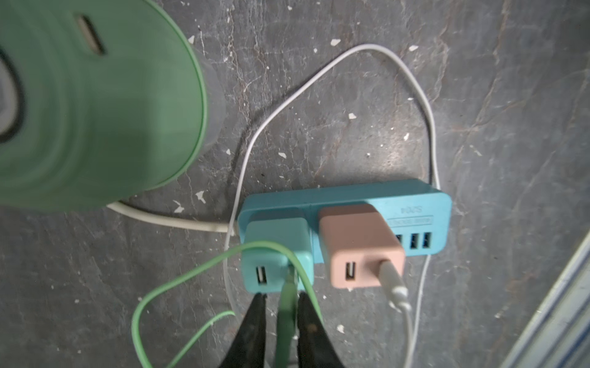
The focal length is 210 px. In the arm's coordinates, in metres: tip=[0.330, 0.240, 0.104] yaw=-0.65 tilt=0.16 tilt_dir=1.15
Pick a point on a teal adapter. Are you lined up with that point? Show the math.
Teal adapter: pixel (275, 232)
Spot straight below the gripper: (286, 280)
Error right in the image ≈ -0.008 m
Error up in the image ≈ 0.013 m
Image right, in the arm's axes = (cos(yaw), sin(yaw)) = (cos(-0.65), sin(-0.65)) = (0.796, -0.605)
Image up, in the arm's axes = (-sin(yaw), cos(yaw)) = (0.605, 0.796)
Move = error right * image right + error up * image up = -0.008 * (0.796, -0.605) + 0.013 * (0.605, 0.796) = (0.001, 0.015) m
Goal = tip + move = (0.330, 0.240) + (0.001, 0.015) = (0.331, 0.255) m
Length of the move = sqrt(0.001^2 + 0.015^2) = 0.015 m
Lined up (within 0.02 m)? 0.015 < 0.02, so yes
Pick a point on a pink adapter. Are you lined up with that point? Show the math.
Pink adapter: pixel (357, 245)
Spot straight below the gripper: (286, 280)
Error right in the image ≈ 0.038 m
Error up in the image ≈ 0.015 m
Image right, in the arm's axes = (cos(yaw), sin(yaw)) = (cos(-0.65), sin(-0.65)) = (0.796, -0.605)
Image up, in the arm's axes = (-sin(yaw), cos(yaw)) = (0.605, 0.796)
Move = error right * image right + error up * image up = 0.038 * (0.796, -0.605) + 0.015 * (0.605, 0.796) = (0.039, -0.011) m
Goal = tip + move = (0.330, 0.240) + (0.039, -0.011) = (0.369, 0.229) m
Length of the move = sqrt(0.039^2 + (-0.011)^2) = 0.041 m
Lined up (within 0.02 m)? 0.041 >= 0.02, so no
